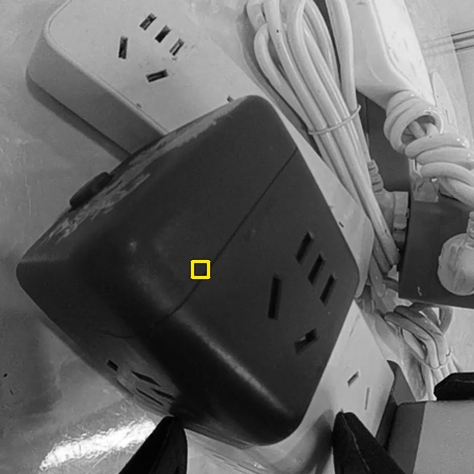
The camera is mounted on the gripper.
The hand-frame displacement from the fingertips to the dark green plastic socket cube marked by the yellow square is 1 cm to the left, 6 cm up and 2 cm back.
